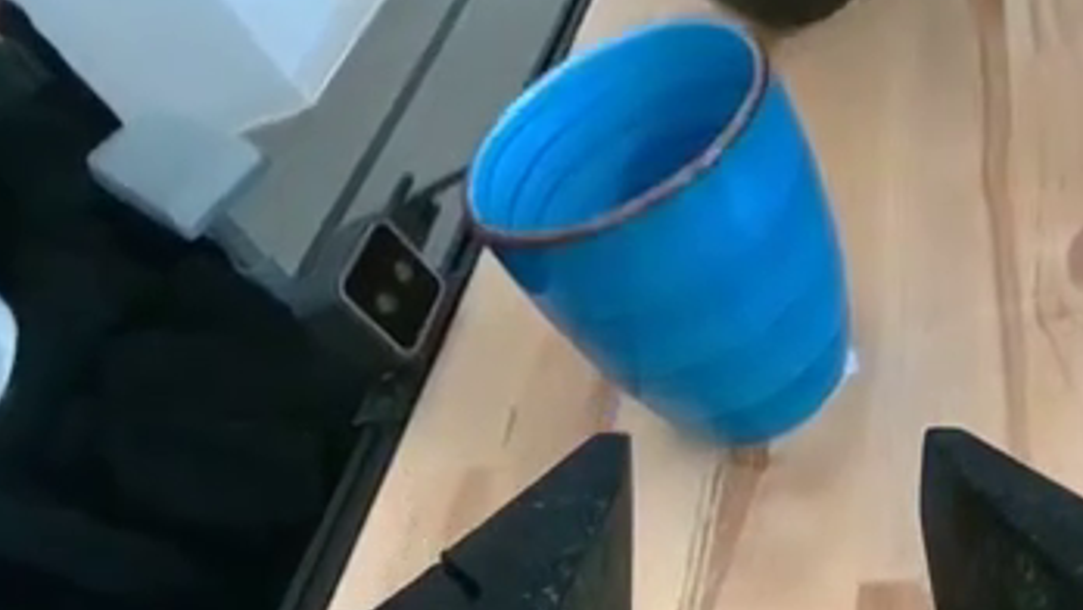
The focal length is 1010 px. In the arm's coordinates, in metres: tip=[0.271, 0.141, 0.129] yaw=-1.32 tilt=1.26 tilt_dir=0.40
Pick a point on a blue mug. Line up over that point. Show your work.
Blue mug: at (673, 238)
Going straight down, the gripper lands: below the picture
Error right in the picture: about -0.036 m
Error up in the picture: about 0.119 m
Picture right, in the arm's axes = (cos(yaw), sin(yaw)) = (cos(-1.32), sin(-1.32)) = (0.248, -0.969)
Picture up, in the arm's axes = (-sin(yaw), cos(yaw)) = (0.969, 0.248)
Move = error right * picture right + error up * picture up = -0.036 * (0.248, -0.969) + 0.119 * (0.969, 0.248) = (0.106, 0.064) m
Target = tip + move = (0.271, 0.141) + (0.106, 0.064) = (0.377, 0.205) m
Distance to move = sqrt(0.106^2 + 0.064^2) = 0.124 m
Lined up to begin with (within 0.02 m)? 0.124 >= 0.02, so no
